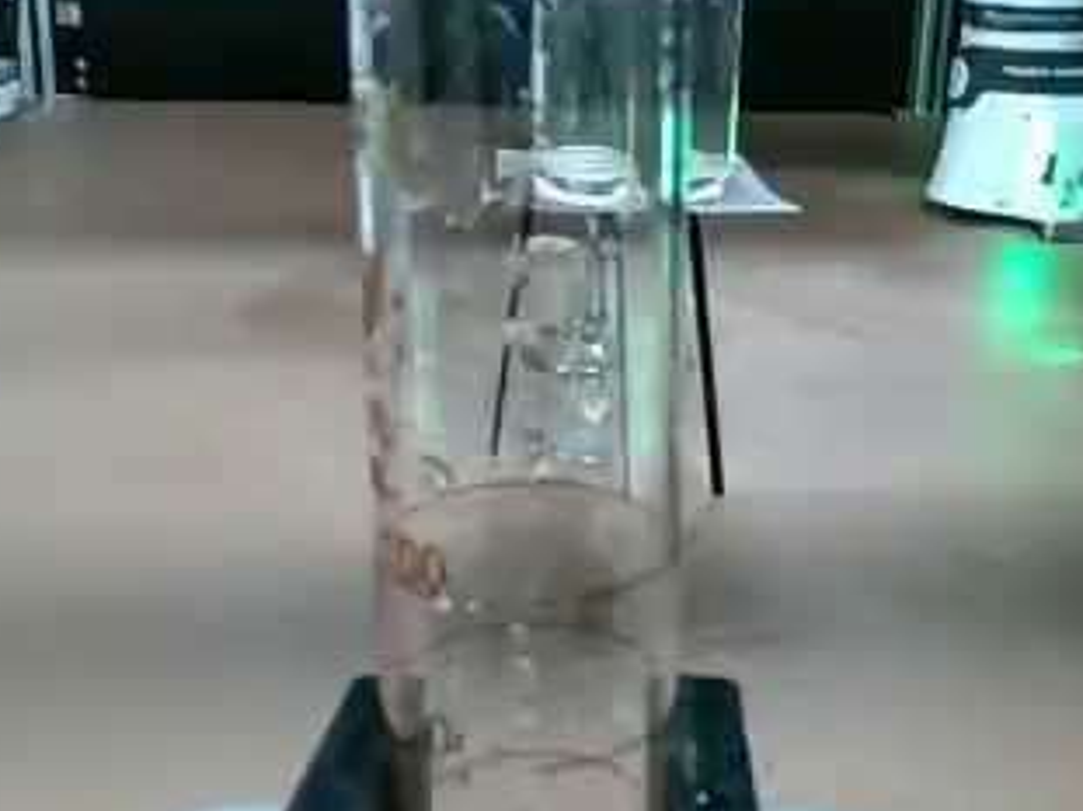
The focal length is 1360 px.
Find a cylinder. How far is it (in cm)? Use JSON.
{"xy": [517, 19], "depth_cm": 11.2}
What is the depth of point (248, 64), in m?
1.72
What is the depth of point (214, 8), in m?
1.69
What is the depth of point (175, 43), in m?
1.70
